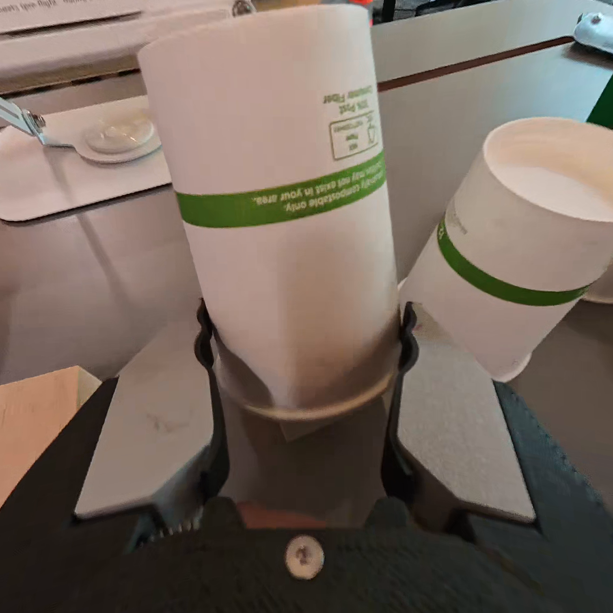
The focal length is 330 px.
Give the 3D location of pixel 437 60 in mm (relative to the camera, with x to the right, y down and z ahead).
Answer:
(168, -312, 441)

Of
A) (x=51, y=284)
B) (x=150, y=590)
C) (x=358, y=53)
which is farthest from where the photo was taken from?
(x=51, y=284)

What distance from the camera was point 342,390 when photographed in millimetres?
115

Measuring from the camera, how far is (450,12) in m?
0.538

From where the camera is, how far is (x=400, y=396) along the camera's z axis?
8.2 cm

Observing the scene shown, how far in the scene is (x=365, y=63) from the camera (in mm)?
86

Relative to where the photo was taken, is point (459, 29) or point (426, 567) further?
point (459, 29)

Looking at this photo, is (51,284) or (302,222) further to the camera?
(51,284)

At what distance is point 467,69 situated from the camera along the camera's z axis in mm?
424

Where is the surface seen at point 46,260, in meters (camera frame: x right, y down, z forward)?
(-0.194, -0.033, 0.247)

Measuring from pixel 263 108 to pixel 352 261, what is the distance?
0.044 metres

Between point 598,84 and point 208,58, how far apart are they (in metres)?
0.524

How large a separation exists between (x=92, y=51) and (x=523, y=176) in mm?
221

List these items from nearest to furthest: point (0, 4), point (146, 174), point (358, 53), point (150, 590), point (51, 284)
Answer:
point (150, 590)
point (358, 53)
point (0, 4)
point (51, 284)
point (146, 174)

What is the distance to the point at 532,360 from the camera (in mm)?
195

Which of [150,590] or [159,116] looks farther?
[159,116]

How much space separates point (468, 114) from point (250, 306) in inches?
15.05

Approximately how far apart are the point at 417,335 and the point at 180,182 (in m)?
0.084

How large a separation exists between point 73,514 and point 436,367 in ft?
0.291

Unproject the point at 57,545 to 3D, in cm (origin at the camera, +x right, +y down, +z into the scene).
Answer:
(-4.1, 4.0, 5.2)

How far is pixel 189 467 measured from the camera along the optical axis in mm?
64

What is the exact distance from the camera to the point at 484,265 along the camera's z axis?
133 mm

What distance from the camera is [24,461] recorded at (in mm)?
119
